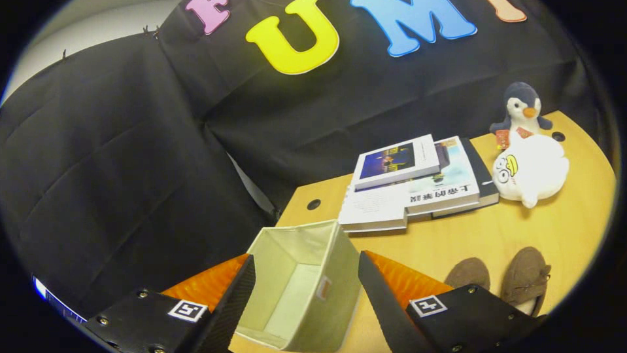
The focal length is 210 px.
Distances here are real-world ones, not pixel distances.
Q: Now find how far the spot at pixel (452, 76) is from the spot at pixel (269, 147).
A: I'd say 81 cm.
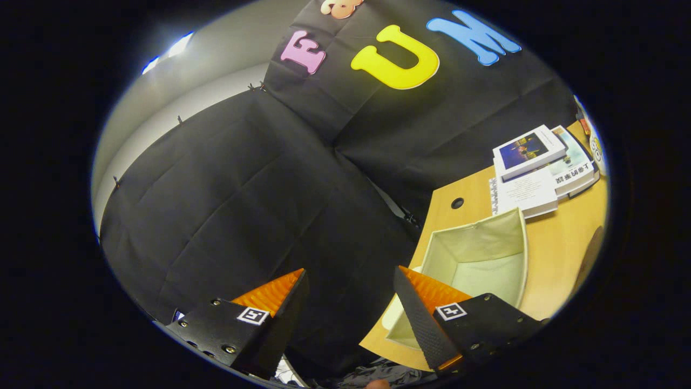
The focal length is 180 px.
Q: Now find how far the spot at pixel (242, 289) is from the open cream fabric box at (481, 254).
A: I'd say 84 cm.
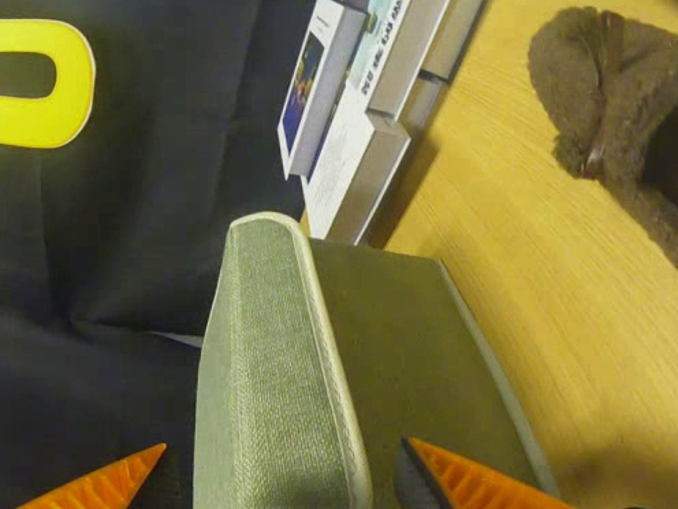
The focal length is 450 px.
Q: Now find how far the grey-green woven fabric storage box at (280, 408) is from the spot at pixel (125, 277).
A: I'd say 95 cm.
